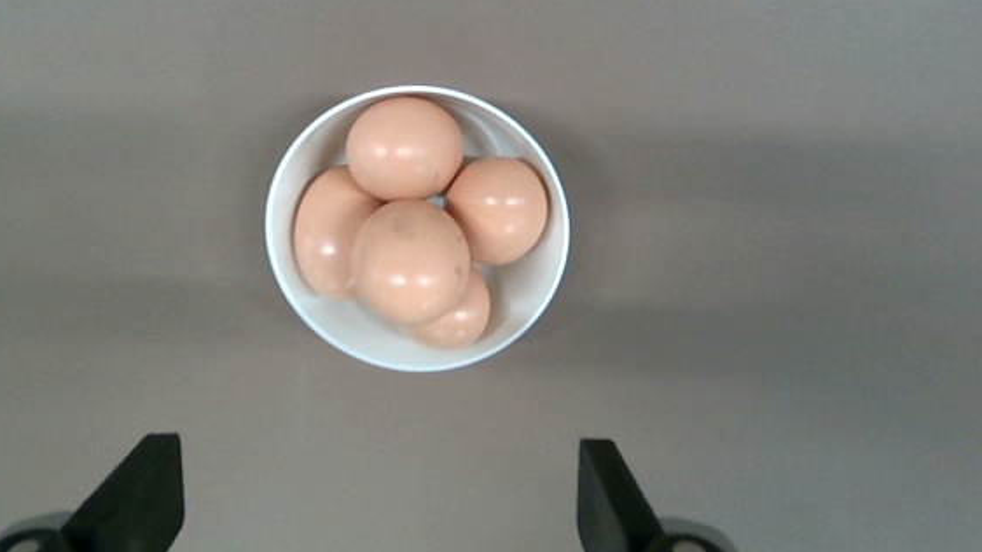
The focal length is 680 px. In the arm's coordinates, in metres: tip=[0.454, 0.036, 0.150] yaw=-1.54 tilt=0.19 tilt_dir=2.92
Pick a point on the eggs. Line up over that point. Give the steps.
Eggs: at (409, 261)
Going straight down, the gripper lands at: (407, 316)
Offset right in the picture ≈ 0.001 m
Offset up in the picture ≈ 0.020 m
Picture right, in the arm's axes = (cos(yaw), sin(yaw)) = (cos(-1.54), sin(-1.54)) = (0.031, -1.000)
Picture up, in the arm's axes = (-sin(yaw), cos(yaw)) = (1.000, 0.031)
Move = offset right × picture right + offset up × picture up = 0.001 × (0.031, -1.000) + 0.020 × (1.000, 0.031) = (0.020, 0.000) m
Goal = tip + move = (0.454, 0.036) + (0.020, 0.000) = (0.474, 0.036) m
Distance to move = √(0.020² + 0.000²) = 0.02000 m
Lined up to begin with (within 0.02 m)? 0.02000 ≥ 0.02, so no
